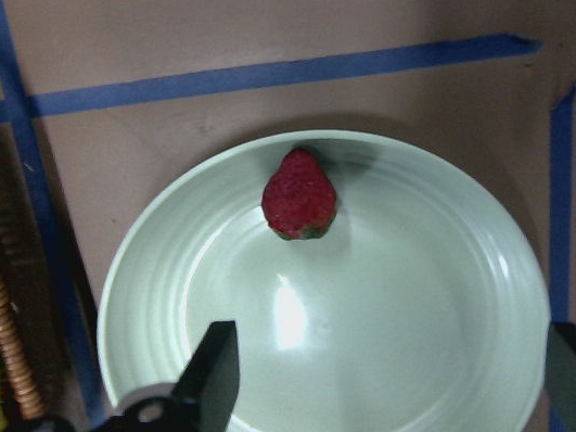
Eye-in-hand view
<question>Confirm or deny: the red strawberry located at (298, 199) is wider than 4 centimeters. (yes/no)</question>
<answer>No</answer>
